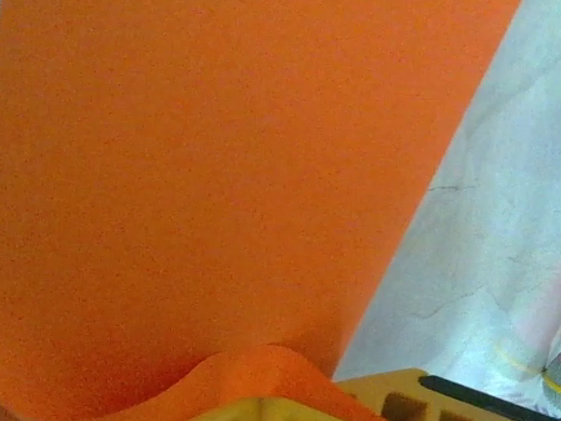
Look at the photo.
Operator: What distance separates the point at (x=284, y=300) from the camera?
A: 10.6 cm B: 5.7 cm
Robot: A
Operator: Depth of the point at (x=175, y=277) from the viewer?
A: 1.8 cm B: 3.8 cm C: 17.4 cm D: 8.1 cm
Robot: D
Operator: Camera-to-point at (x=79, y=201) range?
A: 2.4 cm B: 3.9 cm C: 6.4 cm
Robot: C
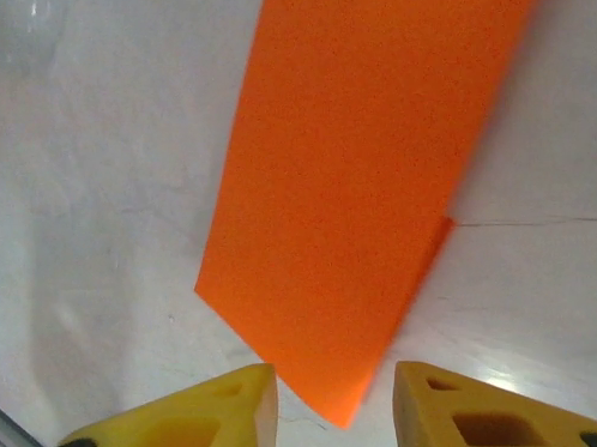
Operator: What distance separates the point at (x=320, y=216) from the camera?
A: 18.1 cm B: 32.3 cm C: 57.8 cm D: 103.3 cm
Robot: A
Operator: Depth of the point at (x=86, y=316) from the viewer?
A: 31.5 cm B: 65.0 cm C: 45.3 cm
Robot: A
Operator: Camera-to-point at (x=585, y=79) range?
A: 11.8 cm B: 36.6 cm C: 20.8 cm
Robot: A
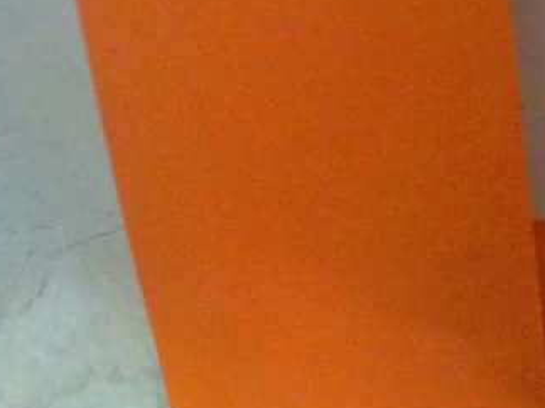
Operator: What distance separates the point at (x=339, y=66) from the camera?
A: 19.6 cm B: 61.1 cm C: 11.1 cm D: 34.6 cm
Robot: C
Operator: Depth of the point at (x=517, y=81) from the viewer?
A: 5.0 cm B: 9.3 cm
Robot: B
Operator: Camera-to-point at (x=292, y=226) range?
A: 4.3 cm B: 12.6 cm C: 8.9 cm D: 6.2 cm
Robot: B
